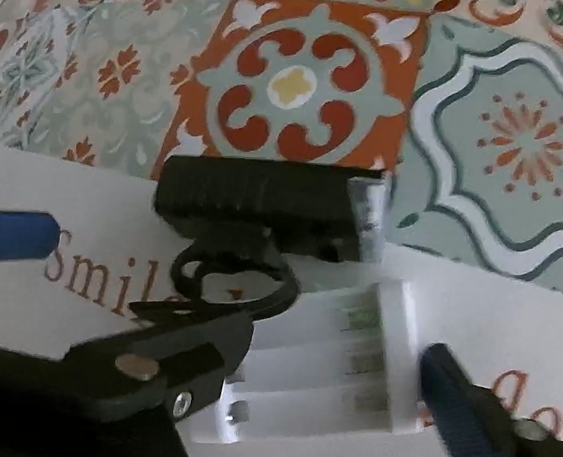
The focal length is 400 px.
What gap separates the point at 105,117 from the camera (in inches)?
6.79

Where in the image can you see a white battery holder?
(331, 369)

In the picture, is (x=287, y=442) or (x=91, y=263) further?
(x=91, y=263)

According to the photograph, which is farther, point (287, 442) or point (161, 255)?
point (161, 255)

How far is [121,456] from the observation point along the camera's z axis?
0.040 m

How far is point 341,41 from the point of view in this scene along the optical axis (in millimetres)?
150

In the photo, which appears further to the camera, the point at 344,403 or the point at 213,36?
the point at 213,36

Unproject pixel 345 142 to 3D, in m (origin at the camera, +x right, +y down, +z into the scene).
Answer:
(0.023, -0.031, 0.140)

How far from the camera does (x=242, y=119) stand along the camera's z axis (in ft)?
0.499

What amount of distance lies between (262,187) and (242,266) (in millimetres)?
26

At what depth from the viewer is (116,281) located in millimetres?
152

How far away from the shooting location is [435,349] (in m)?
0.103

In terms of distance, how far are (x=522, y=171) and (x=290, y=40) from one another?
10.7 cm

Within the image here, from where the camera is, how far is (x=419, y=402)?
0.102 metres

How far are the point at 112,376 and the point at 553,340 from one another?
0.428 feet

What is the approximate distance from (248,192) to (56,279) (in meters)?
0.111

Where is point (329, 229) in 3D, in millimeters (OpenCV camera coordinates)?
(13, 0, 107)

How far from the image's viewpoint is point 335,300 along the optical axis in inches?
4.71
